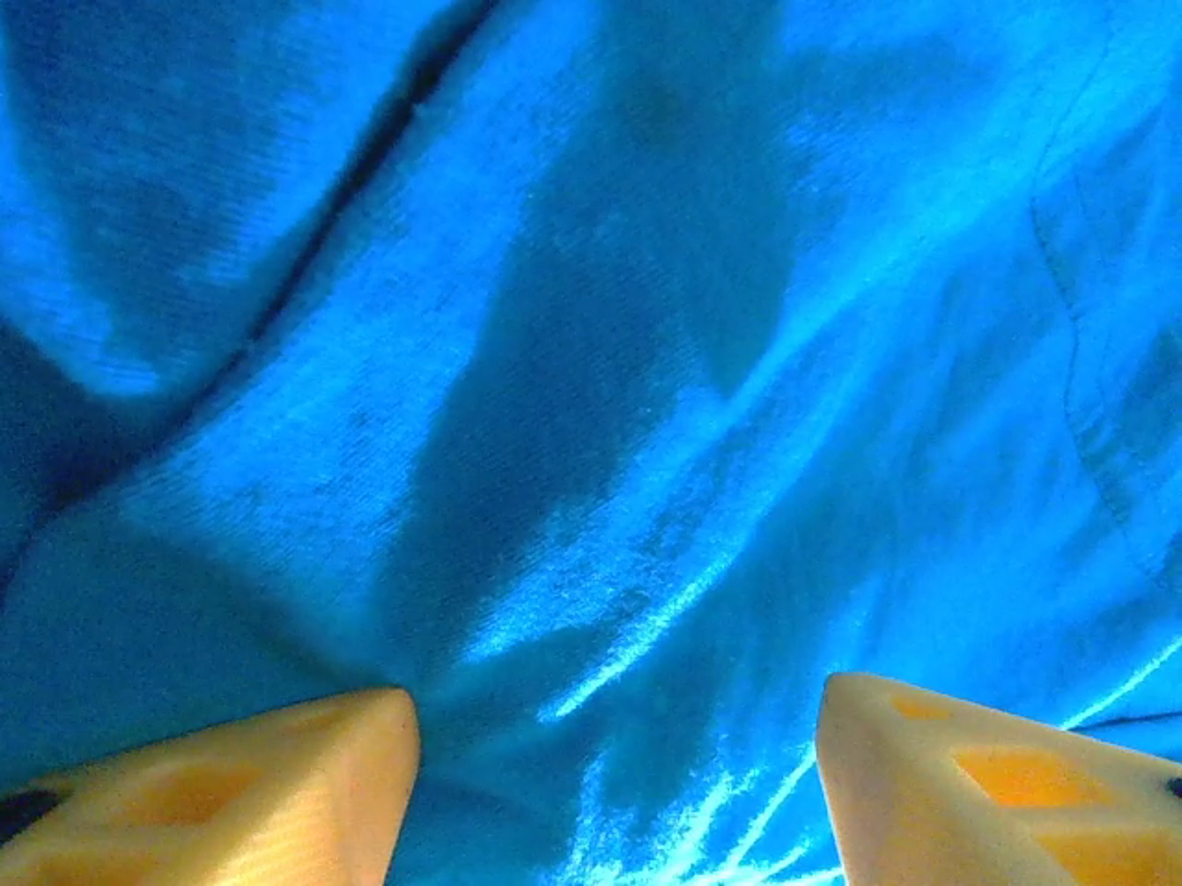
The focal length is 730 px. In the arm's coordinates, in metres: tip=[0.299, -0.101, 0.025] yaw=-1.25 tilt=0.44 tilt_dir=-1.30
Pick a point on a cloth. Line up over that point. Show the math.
Cloth: pixel (597, 373)
Going straight down, the gripper lands at: (596, 699)
Gap right in the picture ≈ 0.003 m
Gap up in the picture ≈ 0.044 m
Picture right, in the arm's axes = (cos(yaw), sin(yaw)) = (cos(-1.25), sin(-1.25)) = (0.315, -0.949)
Picture up, in the arm's axes = (-sin(yaw), cos(yaw)) = (0.949, 0.315)
Move = gap right · picture right + gap up · picture up = 0.003 · (0.315, -0.949) + 0.044 · (0.949, 0.315) = (0.043, 0.011) m
Target = tip + move = (0.299, -0.101) + (0.043, 0.011) = (0.342, -0.090) m
Distance to move = √(0.043² + 0.011²) = 0.044 m
Lined up already (within 0.02 m)? 0.044 ≥ 0.02, so no
